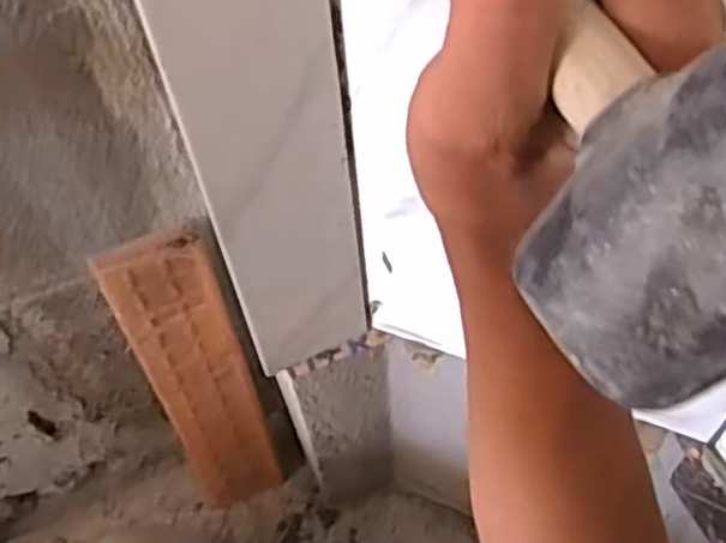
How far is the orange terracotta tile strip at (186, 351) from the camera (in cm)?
81.0
